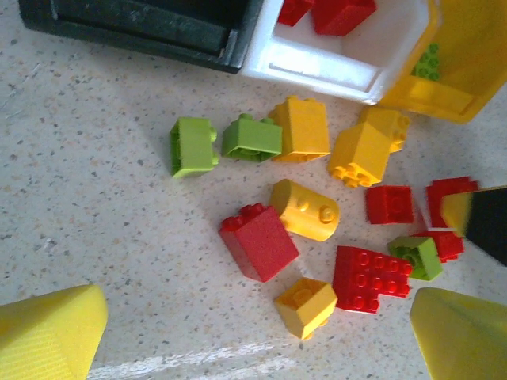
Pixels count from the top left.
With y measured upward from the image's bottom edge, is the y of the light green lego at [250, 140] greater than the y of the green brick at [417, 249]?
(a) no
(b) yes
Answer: b
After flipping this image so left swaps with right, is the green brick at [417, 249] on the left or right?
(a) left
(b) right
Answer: a
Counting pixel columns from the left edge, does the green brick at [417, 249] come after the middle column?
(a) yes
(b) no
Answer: a
